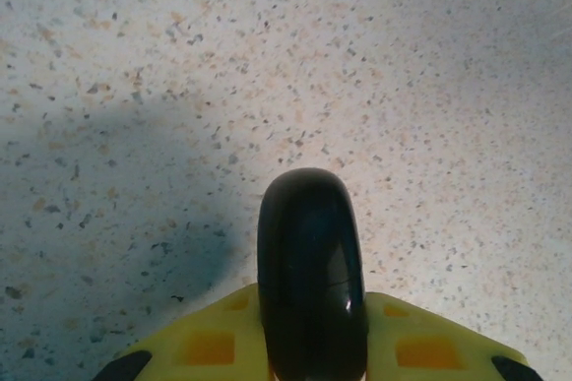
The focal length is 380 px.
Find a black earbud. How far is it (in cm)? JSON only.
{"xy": [311, 292], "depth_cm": 6.7}
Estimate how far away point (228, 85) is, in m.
0.14
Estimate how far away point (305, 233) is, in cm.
6.8
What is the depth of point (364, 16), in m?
0.19
